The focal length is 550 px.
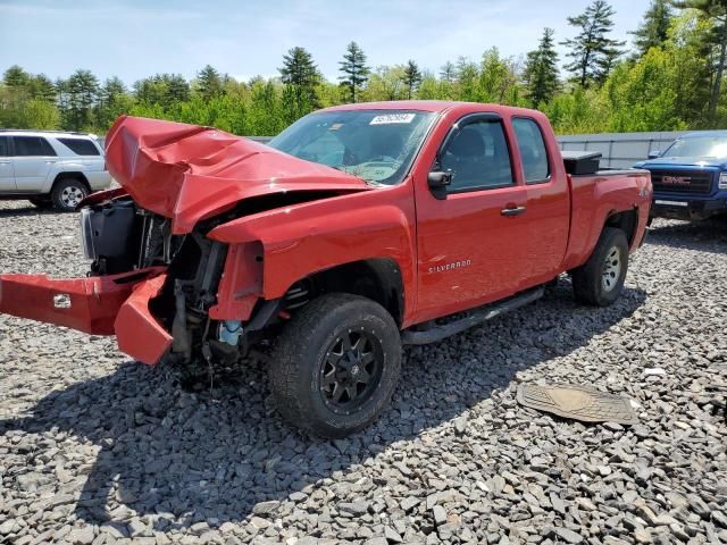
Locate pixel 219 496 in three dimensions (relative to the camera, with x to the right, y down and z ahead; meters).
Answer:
(-0.72, 1.13, 2.76)

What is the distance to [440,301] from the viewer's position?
3764mm

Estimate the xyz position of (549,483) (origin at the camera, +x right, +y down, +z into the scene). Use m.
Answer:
(1.00, 1.13, 2.94)

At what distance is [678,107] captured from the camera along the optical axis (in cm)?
4188

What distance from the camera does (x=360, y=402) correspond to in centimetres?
332

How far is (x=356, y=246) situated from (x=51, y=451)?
205 cm

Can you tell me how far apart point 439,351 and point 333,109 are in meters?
2.21

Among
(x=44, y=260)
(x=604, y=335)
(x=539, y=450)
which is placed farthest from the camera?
(x=44, y=260)

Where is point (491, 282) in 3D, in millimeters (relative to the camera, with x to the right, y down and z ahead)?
(971, 73, 4160)

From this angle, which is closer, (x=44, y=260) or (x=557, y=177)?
(x=557, y=177)

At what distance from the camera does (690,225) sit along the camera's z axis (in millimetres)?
11961

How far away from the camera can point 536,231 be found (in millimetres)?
4457

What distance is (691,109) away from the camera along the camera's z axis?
42.6 m

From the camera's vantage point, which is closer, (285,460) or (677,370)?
(285,460)

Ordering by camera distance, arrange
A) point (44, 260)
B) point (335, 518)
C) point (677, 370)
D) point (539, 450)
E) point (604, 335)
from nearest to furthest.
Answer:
1. point (335, 518)
2. point (539, 450)
3. point (677, 370)
4. point (604, 335)
5. point (44, 260)

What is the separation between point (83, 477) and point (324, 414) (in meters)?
1.29

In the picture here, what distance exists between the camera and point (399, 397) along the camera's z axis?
3.79m

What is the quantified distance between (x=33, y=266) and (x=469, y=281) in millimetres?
6308

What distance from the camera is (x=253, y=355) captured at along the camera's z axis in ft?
11.4

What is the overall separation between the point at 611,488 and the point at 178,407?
102 inches

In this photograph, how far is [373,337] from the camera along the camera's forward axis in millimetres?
3303

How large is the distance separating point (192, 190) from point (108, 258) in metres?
1.13

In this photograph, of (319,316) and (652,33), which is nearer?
(319,316)
